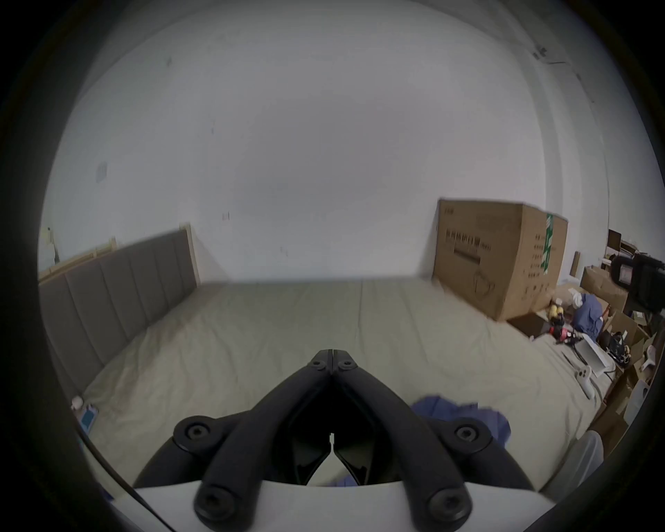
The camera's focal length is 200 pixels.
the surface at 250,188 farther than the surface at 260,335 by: 0.342 m
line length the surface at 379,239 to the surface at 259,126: 0.936 m
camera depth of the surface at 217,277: 1.076 m
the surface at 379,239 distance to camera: 1.091 m
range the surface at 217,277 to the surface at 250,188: 0.569 m
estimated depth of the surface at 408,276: 1.148 m
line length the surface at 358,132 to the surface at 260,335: 1.074 m
